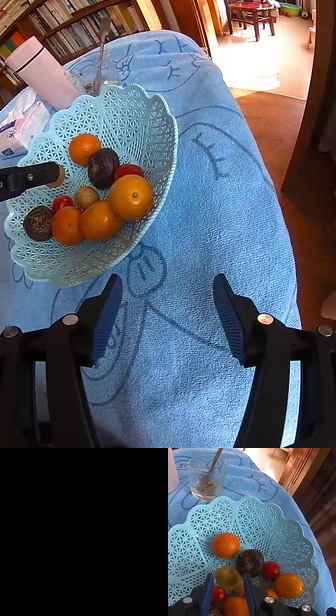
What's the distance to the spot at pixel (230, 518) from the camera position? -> around 0.189 m
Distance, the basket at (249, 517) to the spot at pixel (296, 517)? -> around 0.106 m
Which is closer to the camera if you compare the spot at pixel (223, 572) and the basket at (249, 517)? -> the spot at pixel (223, 572)
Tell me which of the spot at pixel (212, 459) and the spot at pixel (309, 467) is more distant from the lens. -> the spot at pixel (309, 467)
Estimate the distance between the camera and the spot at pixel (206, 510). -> around 0.163 m
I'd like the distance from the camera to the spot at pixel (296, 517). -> around 0.240 m
